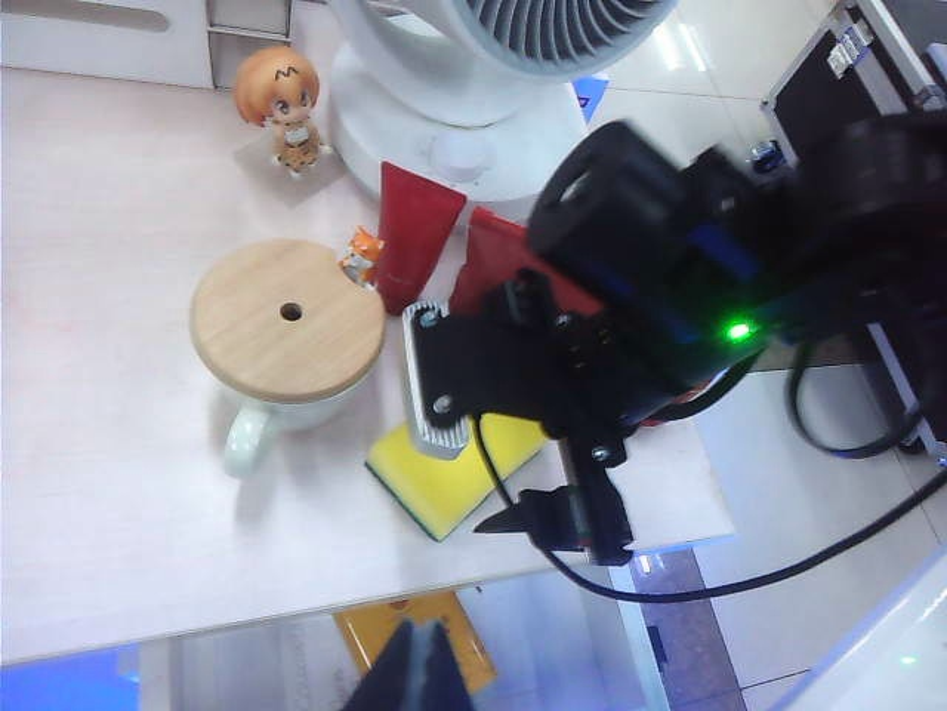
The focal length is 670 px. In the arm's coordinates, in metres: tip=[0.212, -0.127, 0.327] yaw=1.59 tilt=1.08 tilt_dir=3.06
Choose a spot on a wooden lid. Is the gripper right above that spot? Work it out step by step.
Wooden lid: pixel (284, 329)
Where the gripper would land: below the picture
Gap right in the picture ≈ -0.059 m
Gap up in the picture ≈ 0.189 m
Picture right, in the arm's axes = (cos(yaw), sin(yaw)) = (cos(1.59), sin(1.59)) = (-0.019, 1.000)
Picture up, in the arm's axes = (-sin(yaw), cos(yaw)) = (-1.000, -0.019)
Move = gap right × picture right + gap up × picture up = -0.059 × (-0.019, 1.000) + 0.189 × (-1.000, -0.019) = (-0.188, -0.063) m
New position = tip + move = (0.212, -0.127) + (-0.188, -0.063) = (0.024, -0.190) m
Length of the move = √((-0.188)² + (-0.063)²) = 0.198 m
Lined up (within 0.02 m)? 0.198 ≥ 0.02, so no
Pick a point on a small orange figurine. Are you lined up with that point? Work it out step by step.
Small orange figurine: pixel (277, 82)
Where the gripper would land: below the picture
Gap right in the picture ≈ -0.095 m
Gap up in the picture ≈ 0.366 m
Picture right, in the arm's axes = (cos(yaw), sin(yaw)) = (cos(1.59), sin(1.59)) = (-0.019, 1.000)
Picture up, in the arm's axes = (-sin(yaw), cos(yaw)) = (-1.000, -0.019)
Move = gap right × picture right + gap up × picture up = -0.095 × (-0.019, 1.000) + 0.366 × (-1.000, -0.019) = (-0.364, -0.102) m
New position = tip + move = (0.212, -0.127) + (-0.364, -0.102) = (-0.152, -0.229) m
Length of the move = √((-0.364)² + (-0.102)²) = 0.378 m
Lined up (within 0.02 m)? 0.378 ≥ 0.02, so no
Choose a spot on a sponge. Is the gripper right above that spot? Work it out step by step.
Sponge: pixel (435, 489)
Where the gripper would land: below the picture
Gap right in the picture ≈ 0.037 m
Gap up in the picture ≈ 0.129 m
Picture right, in the arm's axes = (cos(yaw), sin(yaw)) = (cos(1.59), sin(1.59)) = (-0.019, 1.000)
Picture up, in the arm's axes = (-sin(yaw), cos(yaw)) = (-1.000, -0.019)
Move = gap right × picture right + gap up × picture up = 0.037 × (-0.019, 1.000) + 0.129 × (-1.000, -0.019) = (-0.130, 0.035) m
New position = tip + move = (0.212, -0.127) + (-0.130, 0.035) = (0.082, -0.092) m
Length of the move = √((-0.130)² + 0.035²) = 0.135 m
Lined up (within 0.02 m)? 0.135 ≥ 0.02, so no
